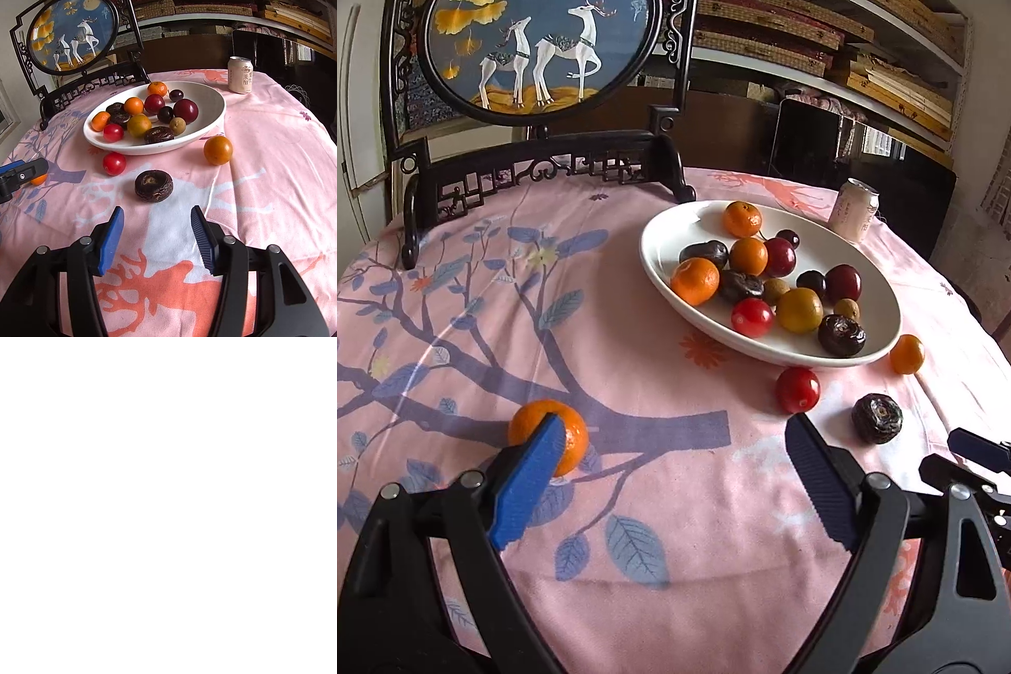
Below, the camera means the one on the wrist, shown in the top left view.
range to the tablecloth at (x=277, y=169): 173mm
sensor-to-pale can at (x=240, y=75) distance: 304mm
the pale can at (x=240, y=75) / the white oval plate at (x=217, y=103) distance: 146mm
